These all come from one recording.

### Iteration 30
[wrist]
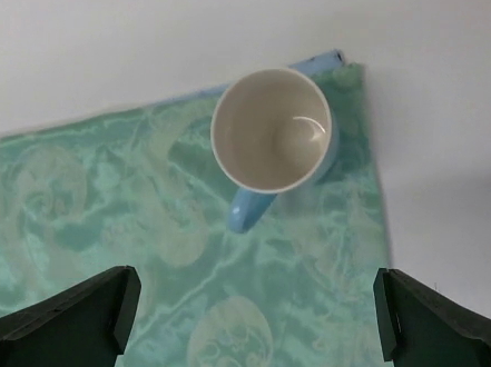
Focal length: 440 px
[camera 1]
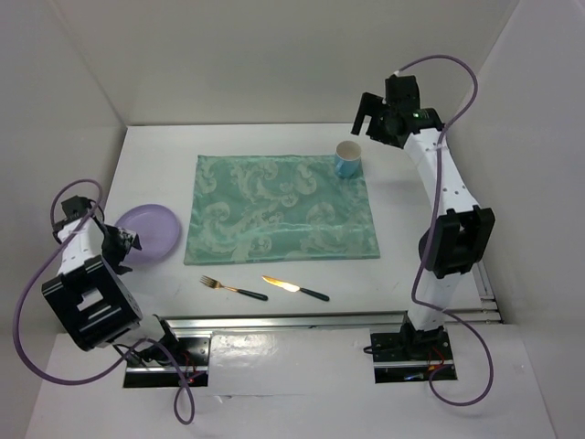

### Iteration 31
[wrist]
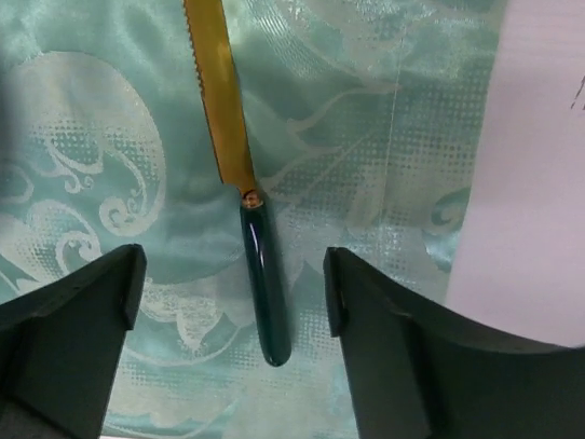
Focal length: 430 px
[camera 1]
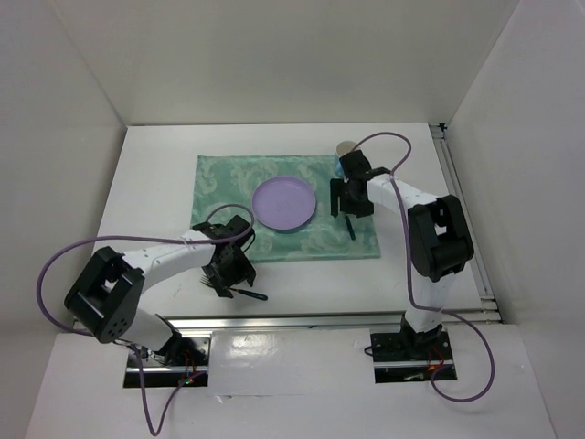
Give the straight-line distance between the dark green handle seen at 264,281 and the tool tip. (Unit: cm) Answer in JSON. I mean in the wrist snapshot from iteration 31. {"value_cm": 2.8}
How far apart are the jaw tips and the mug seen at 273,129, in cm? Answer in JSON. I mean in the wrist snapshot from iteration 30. {"value_cm": 24.6}
